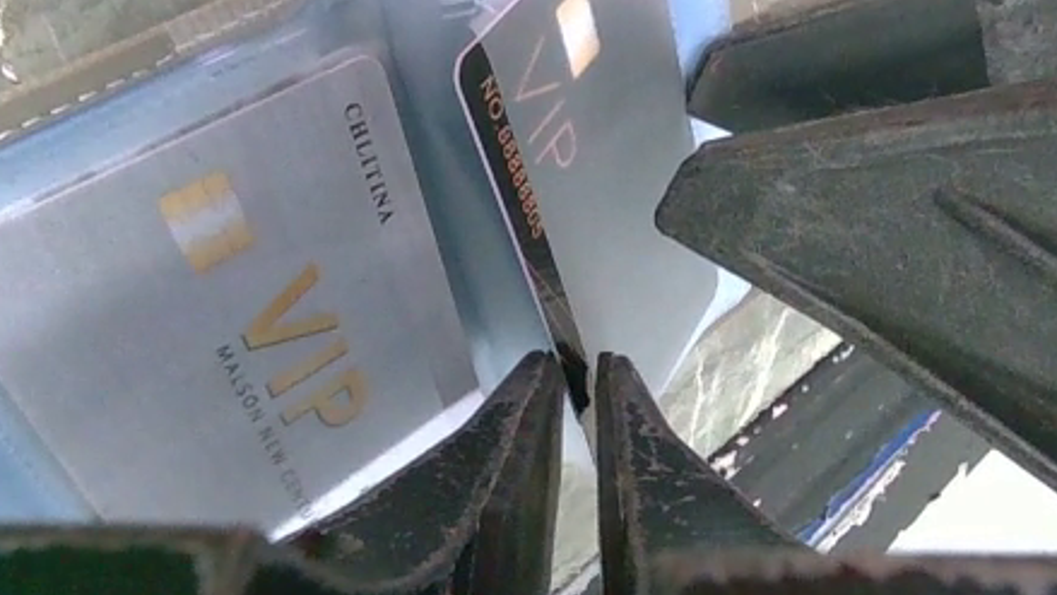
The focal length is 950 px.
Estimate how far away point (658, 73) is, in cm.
15.9
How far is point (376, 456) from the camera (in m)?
0.149
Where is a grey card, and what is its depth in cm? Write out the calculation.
Position in the image: (189, 331)
Endpoints: (30, 422), (435, 242)
Size in the image = √((435 - 30)² + (422 - 242)²) = 443 px
Real size ≈ 5.7 cm
Depth = focal length · real size / size in the image = 950 · 5.7 / 443 = 12.2 cm
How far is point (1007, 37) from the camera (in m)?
0.154
